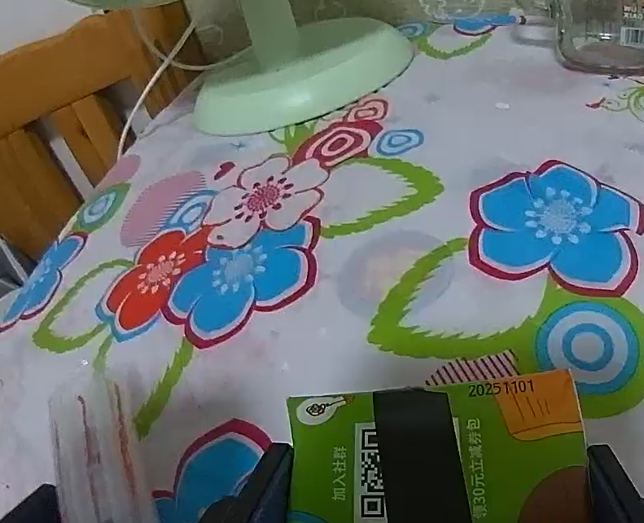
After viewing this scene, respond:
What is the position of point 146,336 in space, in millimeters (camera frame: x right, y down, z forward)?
(-79, 31, 214)

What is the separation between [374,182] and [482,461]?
167 mm

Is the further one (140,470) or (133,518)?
(140,470)

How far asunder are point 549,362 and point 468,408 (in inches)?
2.15

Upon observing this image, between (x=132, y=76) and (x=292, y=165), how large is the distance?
1.044ft

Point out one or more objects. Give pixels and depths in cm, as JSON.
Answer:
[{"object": "green tissue pack", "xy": [435, 501], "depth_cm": 9.3}]

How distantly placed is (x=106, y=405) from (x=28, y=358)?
0.097 m

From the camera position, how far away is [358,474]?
0.330 ft

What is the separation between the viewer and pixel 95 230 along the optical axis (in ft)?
1.009

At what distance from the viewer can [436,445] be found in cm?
10.0

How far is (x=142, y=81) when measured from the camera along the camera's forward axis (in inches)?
19.14

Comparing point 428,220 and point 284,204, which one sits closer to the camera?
point 428,220

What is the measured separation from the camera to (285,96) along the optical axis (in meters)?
0.319

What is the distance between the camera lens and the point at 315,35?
374 mm

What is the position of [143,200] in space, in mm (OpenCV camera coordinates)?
(-116, -41, 309)

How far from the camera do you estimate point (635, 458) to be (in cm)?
11.1

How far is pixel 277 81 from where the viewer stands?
0.330 meters

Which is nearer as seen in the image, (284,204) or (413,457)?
(413,457)
